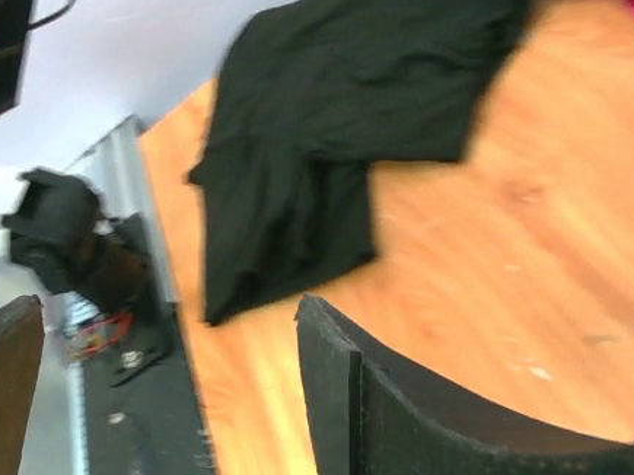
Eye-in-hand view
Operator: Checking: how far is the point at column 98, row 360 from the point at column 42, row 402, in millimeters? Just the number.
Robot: 76
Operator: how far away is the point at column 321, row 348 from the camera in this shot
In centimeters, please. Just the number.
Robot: 12.3
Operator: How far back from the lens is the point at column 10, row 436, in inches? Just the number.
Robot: 4.5
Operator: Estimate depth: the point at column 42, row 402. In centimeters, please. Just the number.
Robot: 56.8
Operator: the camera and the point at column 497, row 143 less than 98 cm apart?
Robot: Yes.
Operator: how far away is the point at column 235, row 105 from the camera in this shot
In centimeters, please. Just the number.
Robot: 63.9
